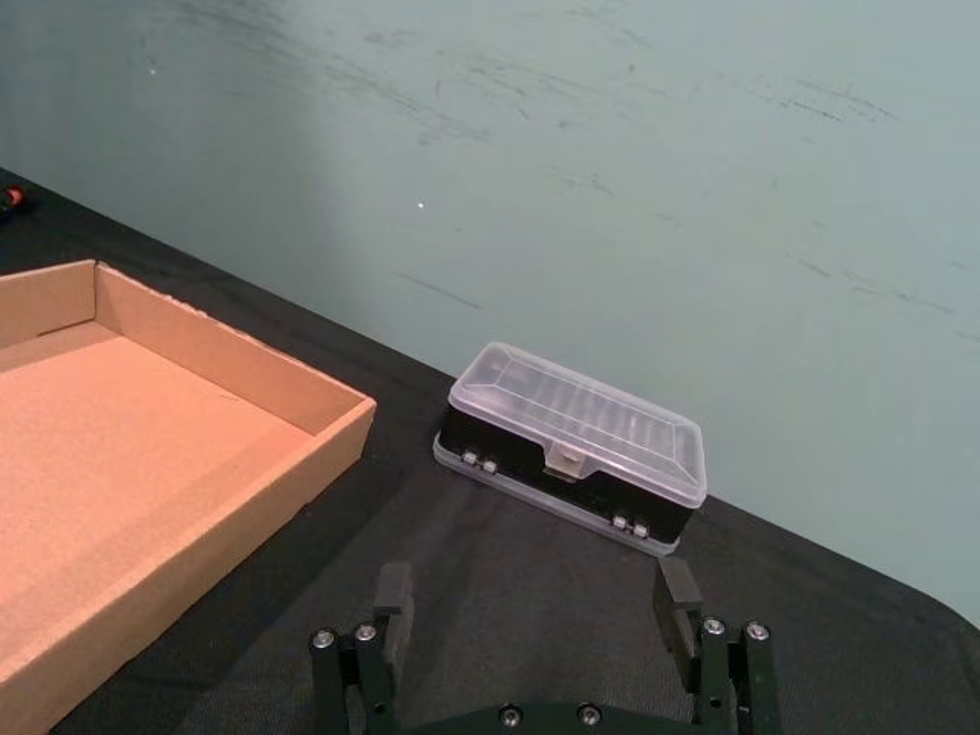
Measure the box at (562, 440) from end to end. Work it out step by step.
True size ≈ 15.3 cm
Endpoints: (451, 393), (703, 501)
Size in pixels = √((703 − 451)² + (501 − 393)²) = 274 px
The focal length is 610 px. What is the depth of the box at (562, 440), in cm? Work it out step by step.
Depth = focal length × true size / size in pixels = 610 × 15.3 / 274 = 34.1 cm
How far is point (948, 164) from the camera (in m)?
0.52
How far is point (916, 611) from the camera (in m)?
0.38
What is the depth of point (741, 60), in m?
0.55
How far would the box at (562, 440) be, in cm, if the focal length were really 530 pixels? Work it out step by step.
Depth = focal length × true size / size in pixels = 530 × 15.3 / 274 = 29.6 cm
